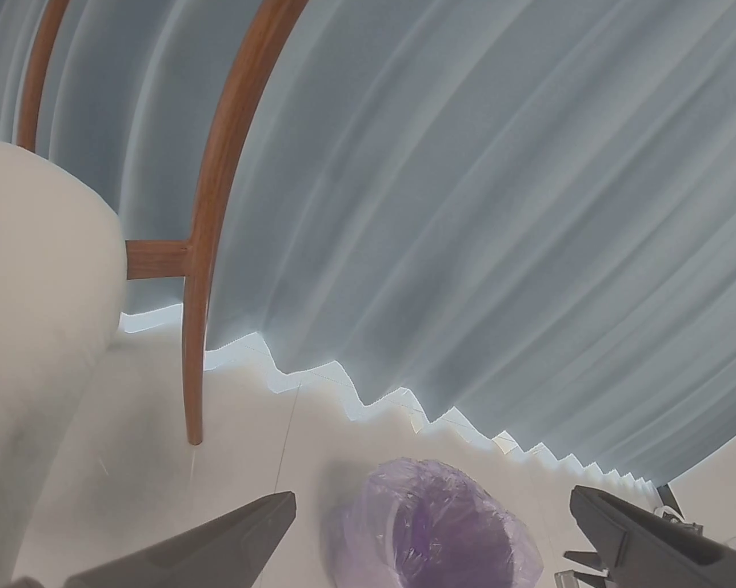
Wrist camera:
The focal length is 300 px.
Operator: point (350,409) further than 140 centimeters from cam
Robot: No.
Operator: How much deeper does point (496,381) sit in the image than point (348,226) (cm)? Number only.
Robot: 22.5
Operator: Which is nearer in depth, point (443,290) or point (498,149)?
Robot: point (498,149)
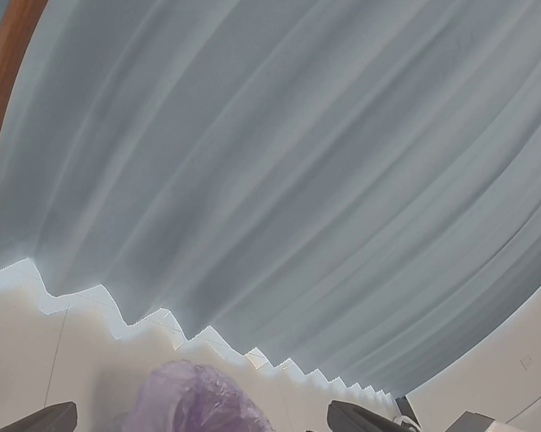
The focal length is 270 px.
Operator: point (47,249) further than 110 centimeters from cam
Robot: No.
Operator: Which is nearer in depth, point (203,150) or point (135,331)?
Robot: point (203,150)
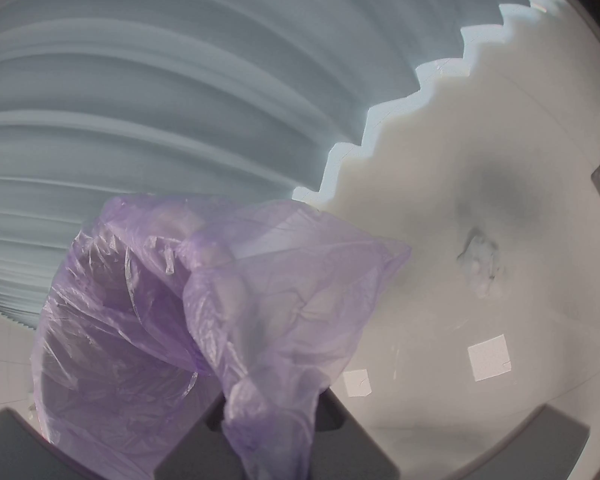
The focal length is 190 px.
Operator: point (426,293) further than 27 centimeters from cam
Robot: Yes.
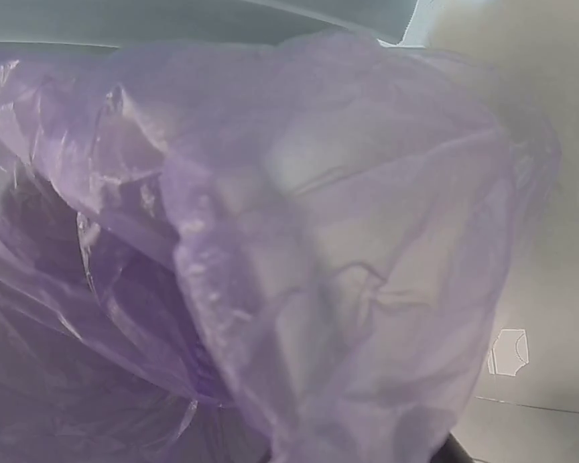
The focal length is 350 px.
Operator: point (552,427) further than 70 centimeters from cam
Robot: No.
